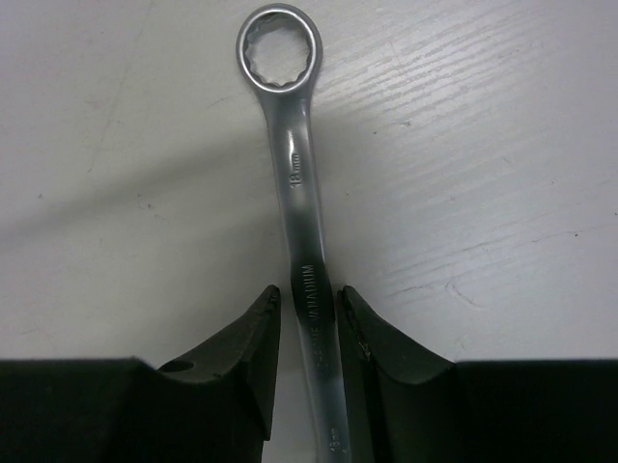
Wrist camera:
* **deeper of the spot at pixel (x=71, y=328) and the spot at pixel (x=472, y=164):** spot at pixel (x=71, y=328)
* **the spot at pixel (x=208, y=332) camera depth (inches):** 5.8
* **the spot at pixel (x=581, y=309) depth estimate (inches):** 5.4
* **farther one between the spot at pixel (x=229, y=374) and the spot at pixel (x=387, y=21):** spot at pixel (x=387, y=21)
